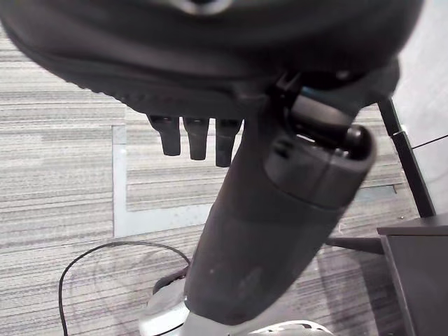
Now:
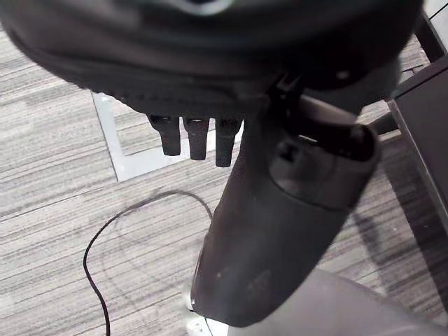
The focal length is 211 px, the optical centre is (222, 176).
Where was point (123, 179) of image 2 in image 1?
moved
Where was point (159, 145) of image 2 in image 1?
moved
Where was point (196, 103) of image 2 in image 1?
on the gripper
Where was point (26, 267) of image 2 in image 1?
out of view
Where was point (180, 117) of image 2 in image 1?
on the gripper
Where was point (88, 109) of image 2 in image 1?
on the gripper
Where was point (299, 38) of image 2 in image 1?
on the gripper
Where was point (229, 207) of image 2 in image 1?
on the gripper
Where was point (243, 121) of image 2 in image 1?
on the gripper
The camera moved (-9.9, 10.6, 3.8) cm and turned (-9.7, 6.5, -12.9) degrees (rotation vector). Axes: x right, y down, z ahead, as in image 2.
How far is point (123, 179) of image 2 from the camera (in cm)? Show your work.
In image 1: it moved, so can't triangulate
Estimated depth ≈ 5.7 cm
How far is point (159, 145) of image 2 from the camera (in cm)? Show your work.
In image 1: it moved, so can't triangulate
Estimated depth ≈ 5.6 cm
